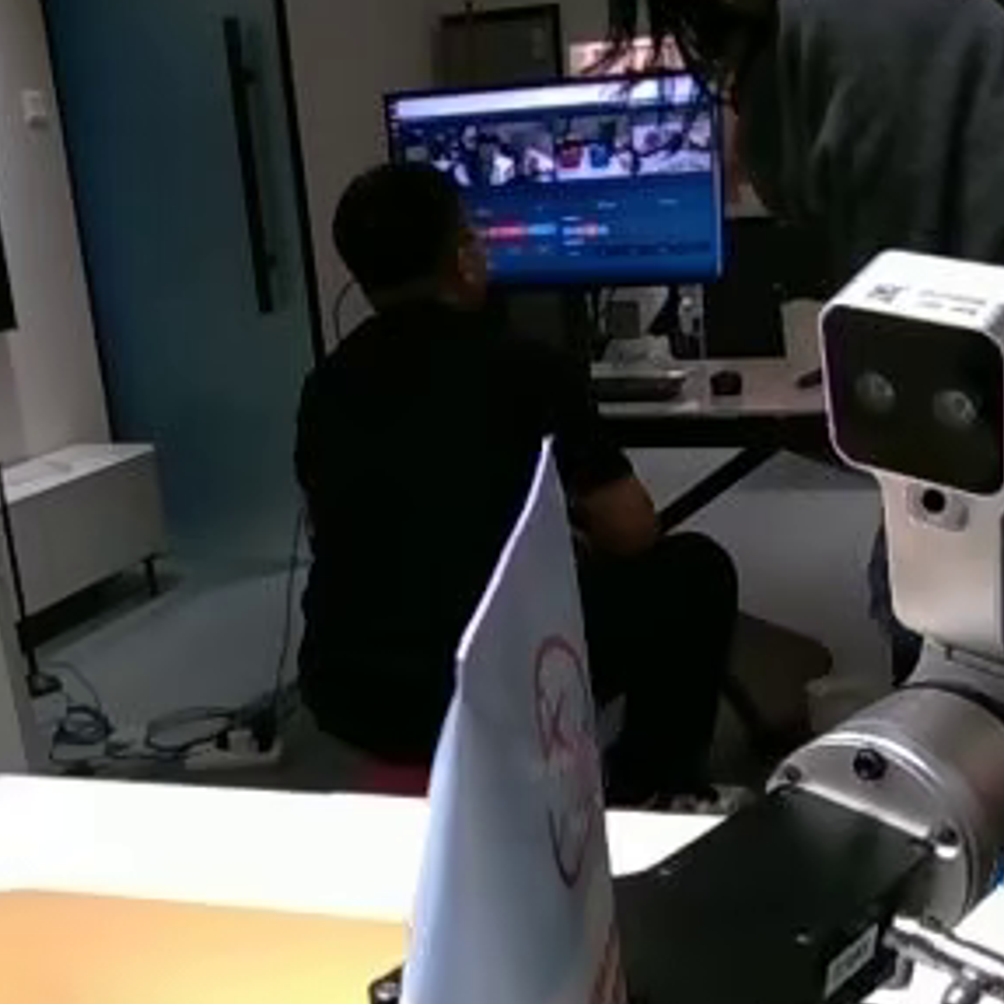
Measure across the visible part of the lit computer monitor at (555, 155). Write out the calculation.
Physical span ≈ 32.7 cm
Opposite edges: (550, 81), (566, 283)
Apparent span = sqrt((566 - 550)^2 + (283 - 81)^2) = 203 px
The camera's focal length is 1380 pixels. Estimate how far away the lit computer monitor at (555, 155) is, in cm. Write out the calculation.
Distance from the camera = focal length * physical span / apparent span = 1380 * 32.7 / 203 = 222.3 cm
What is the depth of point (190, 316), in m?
3.845
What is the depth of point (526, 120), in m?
2.310
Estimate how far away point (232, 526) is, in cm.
403.7
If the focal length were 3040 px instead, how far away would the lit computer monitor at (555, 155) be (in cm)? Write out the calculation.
Distance from the camera = focal length * physical span / apparent span = 3040 * 32.7 / 203 = 489.7 cm
